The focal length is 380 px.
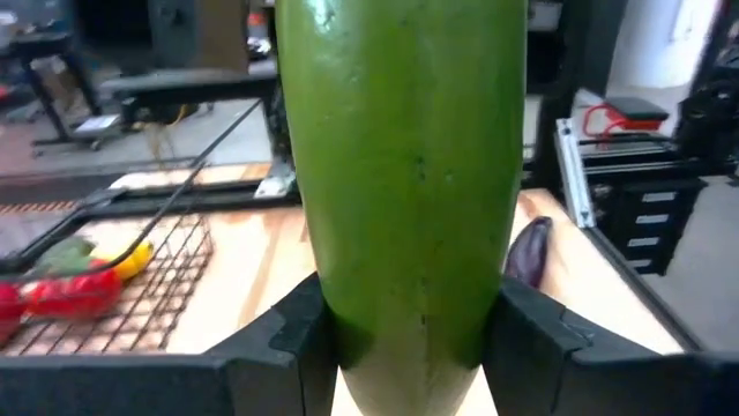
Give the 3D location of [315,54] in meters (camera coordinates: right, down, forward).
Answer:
(-0.009, -0.025, 0.060)

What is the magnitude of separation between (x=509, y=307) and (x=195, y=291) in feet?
1.400

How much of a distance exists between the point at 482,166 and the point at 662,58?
4532 millimetres

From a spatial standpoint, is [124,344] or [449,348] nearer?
[449,348]

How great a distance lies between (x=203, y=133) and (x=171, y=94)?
2.852m

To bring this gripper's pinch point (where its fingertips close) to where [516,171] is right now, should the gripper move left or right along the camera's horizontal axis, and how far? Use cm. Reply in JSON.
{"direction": "right", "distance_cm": 1.8}

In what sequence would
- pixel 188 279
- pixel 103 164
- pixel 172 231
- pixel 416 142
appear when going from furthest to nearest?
pixel 103 164
pixel 172 231
pixel 188 279
pixel 416 142

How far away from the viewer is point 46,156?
348.4 cm

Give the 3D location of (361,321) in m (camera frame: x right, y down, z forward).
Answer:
(-0.002, 0.023, 0.078)

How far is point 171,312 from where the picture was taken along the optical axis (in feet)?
1.318

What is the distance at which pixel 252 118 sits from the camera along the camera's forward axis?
12.328ft

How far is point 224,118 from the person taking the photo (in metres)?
3.812

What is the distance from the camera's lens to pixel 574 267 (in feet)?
1.359

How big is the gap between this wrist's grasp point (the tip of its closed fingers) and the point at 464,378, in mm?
32

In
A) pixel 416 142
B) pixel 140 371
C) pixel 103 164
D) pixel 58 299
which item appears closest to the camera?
pixel 140 371

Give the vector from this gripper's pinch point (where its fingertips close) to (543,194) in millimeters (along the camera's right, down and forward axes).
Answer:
(242, -44, 443)

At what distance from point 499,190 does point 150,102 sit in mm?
1008

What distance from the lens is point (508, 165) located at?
0.070 m

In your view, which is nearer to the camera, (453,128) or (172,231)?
(453,128)

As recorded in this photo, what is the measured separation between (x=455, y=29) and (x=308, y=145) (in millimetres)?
31

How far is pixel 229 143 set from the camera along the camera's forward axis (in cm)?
323.4

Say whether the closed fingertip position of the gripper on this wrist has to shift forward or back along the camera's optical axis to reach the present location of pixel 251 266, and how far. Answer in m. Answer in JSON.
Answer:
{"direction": "forward", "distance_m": 0.354}

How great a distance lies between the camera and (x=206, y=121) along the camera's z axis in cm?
378.2

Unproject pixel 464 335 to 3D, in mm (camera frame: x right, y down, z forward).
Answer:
(20, 27, 81)

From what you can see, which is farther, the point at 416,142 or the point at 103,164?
the point at 103,164

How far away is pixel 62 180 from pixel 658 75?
5350 mm

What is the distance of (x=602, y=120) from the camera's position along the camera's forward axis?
105.88 inches
